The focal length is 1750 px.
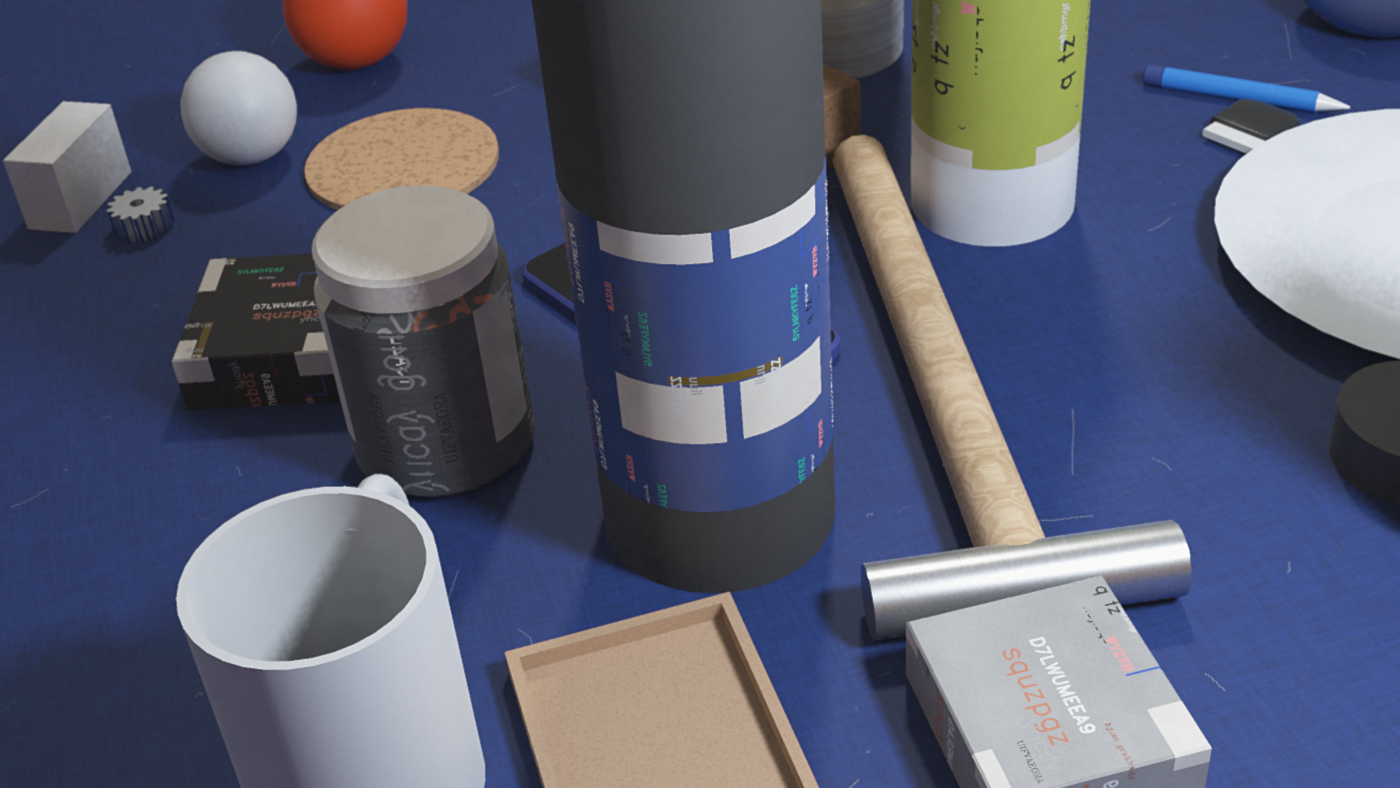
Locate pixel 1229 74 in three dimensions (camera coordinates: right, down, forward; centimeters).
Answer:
(27.2, -16.4, 90.0)

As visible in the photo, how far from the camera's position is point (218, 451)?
2.351ft

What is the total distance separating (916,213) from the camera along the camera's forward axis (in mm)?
815

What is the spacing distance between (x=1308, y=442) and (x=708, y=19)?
320 millimetres

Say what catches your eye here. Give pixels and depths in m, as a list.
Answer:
- jar (424, 339): 0.631 m
- box (255, 336): 0.731 m

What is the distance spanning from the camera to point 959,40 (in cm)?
73.6

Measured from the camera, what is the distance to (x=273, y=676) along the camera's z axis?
1.592 feet

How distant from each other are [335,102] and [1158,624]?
0.543 m

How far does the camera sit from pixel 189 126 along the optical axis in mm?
869

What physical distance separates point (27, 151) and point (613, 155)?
43.7cm

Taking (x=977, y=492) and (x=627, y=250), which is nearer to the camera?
(x=627, y=250)

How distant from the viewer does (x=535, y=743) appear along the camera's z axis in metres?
0.571

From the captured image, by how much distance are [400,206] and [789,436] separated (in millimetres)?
176

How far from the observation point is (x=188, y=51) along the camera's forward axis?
1.003m

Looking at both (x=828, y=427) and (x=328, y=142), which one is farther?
(x=328, y=142)

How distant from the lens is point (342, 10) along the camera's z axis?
925 millimetres

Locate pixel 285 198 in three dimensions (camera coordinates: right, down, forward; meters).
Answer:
(-0.206, -0.097, 0.869)

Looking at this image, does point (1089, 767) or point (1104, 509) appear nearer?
point (1089, 767)
